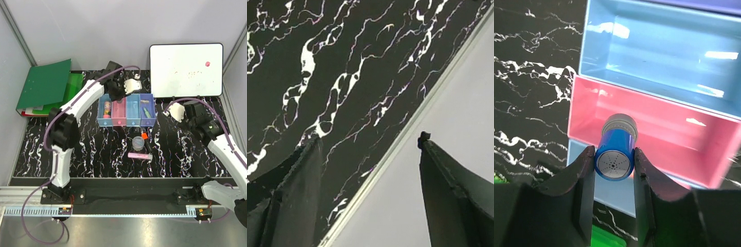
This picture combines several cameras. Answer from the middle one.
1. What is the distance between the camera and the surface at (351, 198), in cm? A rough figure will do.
45 cm
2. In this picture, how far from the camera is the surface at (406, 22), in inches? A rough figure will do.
15 in
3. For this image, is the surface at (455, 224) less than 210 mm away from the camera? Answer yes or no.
Yes
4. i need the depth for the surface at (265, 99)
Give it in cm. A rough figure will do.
32 cm
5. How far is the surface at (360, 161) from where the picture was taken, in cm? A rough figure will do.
43 cm
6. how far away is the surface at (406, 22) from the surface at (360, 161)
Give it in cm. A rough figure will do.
17 cm
